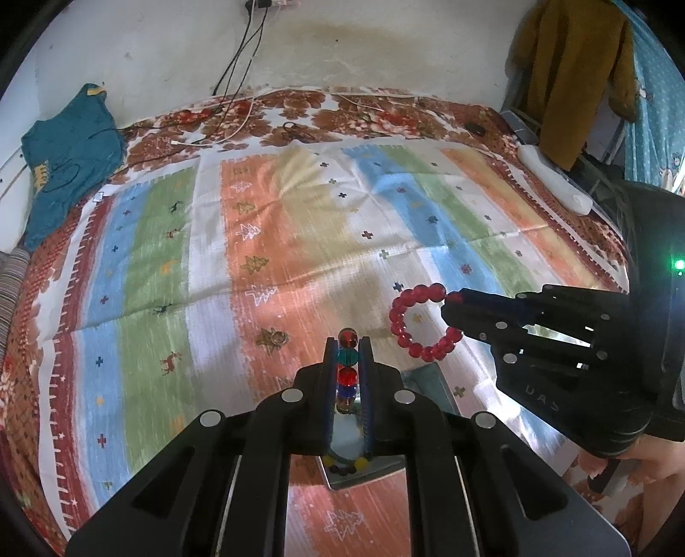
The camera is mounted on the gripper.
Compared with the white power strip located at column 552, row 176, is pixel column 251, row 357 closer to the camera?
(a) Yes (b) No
(a) Yes
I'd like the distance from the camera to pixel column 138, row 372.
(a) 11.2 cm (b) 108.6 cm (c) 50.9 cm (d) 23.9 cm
(d) 23.9 cm
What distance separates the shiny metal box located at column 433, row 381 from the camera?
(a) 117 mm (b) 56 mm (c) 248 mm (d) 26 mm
(c) 248 mm
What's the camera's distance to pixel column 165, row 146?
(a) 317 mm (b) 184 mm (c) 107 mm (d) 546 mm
(d) 546 mm
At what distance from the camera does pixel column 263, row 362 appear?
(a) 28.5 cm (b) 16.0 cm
(a) 28.5 cm
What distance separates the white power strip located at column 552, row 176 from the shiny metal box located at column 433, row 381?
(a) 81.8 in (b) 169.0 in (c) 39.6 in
(c) 39.6 in
